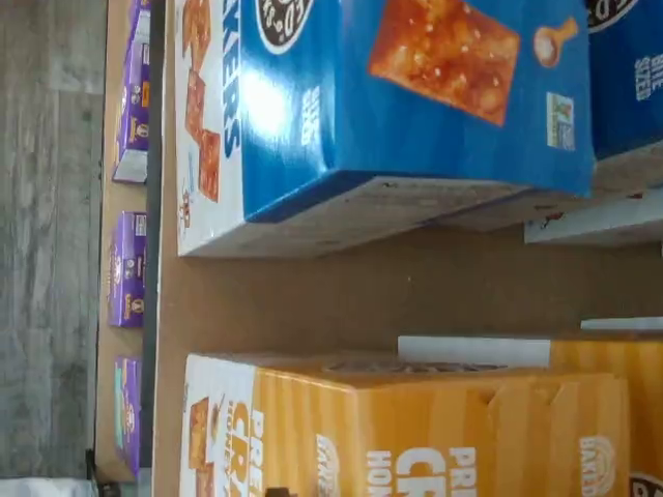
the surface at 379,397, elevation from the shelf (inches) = 8.5
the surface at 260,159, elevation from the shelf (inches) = 6.0
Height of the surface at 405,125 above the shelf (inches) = 8.5
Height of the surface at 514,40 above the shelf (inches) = 8.6
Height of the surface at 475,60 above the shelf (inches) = 8.6
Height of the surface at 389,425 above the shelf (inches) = 8.5
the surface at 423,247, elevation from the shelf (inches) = 0.0
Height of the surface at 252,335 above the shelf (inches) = 0.0
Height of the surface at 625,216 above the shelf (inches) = 3.3
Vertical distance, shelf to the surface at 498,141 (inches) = 8.6
